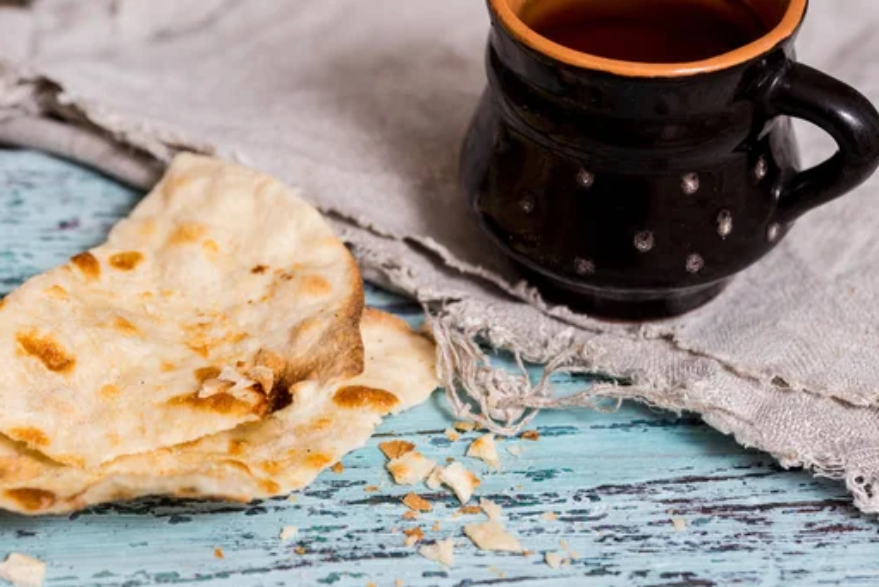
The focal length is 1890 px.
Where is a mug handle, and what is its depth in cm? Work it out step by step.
Pixel: (835, 123)
Opposite edges: (823, 73), (831, 200)
Size in pixels = sqrt((831 - 823)**2 + (200 - 73)**2) = 127 px
Physical size ~ 3.6 cm
Depth = focal length * physical size / size in pixels = 1890 * 3.6 / 127 = 53.6 cm
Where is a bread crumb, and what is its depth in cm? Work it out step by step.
Pixel: (492, 537)
Opposite edges: (465, 527), (522, 548)
Size in pixels = sqrt((522 - 465)**2 + (548 - 527)**2) = 61 px
Physical size ~ 1.7 cm
Depth = focal length * physical size / size in pixels = 1890 * 1.7 / 61 = 52.7 cm
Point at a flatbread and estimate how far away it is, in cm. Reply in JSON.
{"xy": [164, 324], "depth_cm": 56.7}
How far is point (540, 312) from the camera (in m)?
0.593
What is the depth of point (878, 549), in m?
0.524
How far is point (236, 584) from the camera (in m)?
0.510
